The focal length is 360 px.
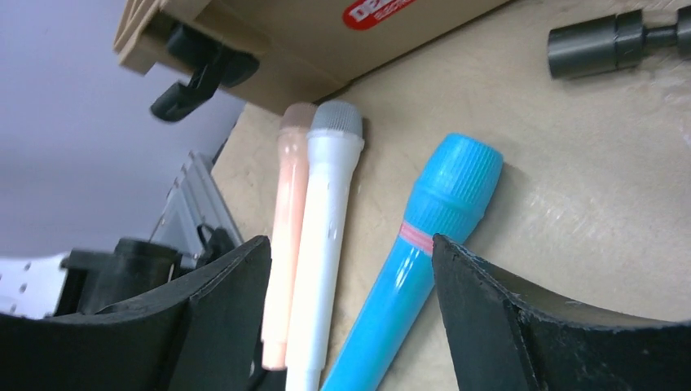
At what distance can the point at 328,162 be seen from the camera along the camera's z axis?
287mm

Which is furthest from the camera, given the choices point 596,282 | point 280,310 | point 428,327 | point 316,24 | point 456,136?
point 280,310

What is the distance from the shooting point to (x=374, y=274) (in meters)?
0.269

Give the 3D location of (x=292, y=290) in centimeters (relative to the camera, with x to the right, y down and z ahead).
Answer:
(-5.1, 7.6, 30.0)

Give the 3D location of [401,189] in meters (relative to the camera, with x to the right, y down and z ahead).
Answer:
(0.038, -0.008, 0.273)

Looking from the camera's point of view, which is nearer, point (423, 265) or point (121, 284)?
point (423, 265)

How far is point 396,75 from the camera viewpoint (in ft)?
1.014

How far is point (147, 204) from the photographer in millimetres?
577

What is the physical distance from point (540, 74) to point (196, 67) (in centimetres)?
24.3

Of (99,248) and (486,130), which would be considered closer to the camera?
(486,130)

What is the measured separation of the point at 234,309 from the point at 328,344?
0.663ft

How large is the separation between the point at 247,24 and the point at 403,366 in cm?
26.4

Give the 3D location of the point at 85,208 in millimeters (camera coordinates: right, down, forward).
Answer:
(-404, 12, 531)

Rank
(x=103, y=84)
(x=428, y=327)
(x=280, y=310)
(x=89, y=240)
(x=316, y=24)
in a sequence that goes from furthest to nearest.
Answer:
(x=89, y=240), (x=103, y=84), (x=280, y=310), (x=316, y=24), (x=428, y=327)

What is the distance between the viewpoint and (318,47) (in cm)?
28.7

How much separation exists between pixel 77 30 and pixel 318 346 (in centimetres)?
46.7

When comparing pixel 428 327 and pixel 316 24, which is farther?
pixel 316 24

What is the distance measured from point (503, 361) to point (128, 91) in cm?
55.9

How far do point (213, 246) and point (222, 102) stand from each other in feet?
0.795

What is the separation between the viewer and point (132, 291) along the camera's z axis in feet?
0.913

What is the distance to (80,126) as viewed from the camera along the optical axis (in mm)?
474

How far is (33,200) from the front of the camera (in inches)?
19.26

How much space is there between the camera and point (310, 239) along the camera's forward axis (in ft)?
0.930
